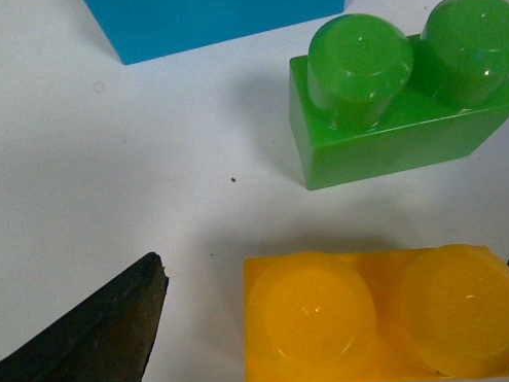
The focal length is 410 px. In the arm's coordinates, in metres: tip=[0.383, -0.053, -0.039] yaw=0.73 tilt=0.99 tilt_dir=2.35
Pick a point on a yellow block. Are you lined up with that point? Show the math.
Yellow block: at (384, 320)
Spot straight below the gripper: (331, 267)
Error right in the image: about 0.010 m
Error up in the image: about -0.014 m
Image right, in the arm's axes = (cos(yaw), sin(yaw)) = (cos(0.73), sin(0.73)) = (0.745, 0.667)
Image up, in the arm's axes = (-sin(yaw), cos(yaw)) = (-0.667, 0.745)
Move = error right * image right + error up * image up = 0.010 * (0.745, 0.667) + (-0.014) * (-0.667, 0.745) = (0.017, -0.004) m
Goal = tip + move = (0.383, -0.053) + (0.017, -0.004) = (0.400, -0.057) m
Distance to move = sqrt(0.017^2 + (-0.004)^2) = 0.017 m
Lined up (within 0.02 m)? 0.017 < 0.02, so yes
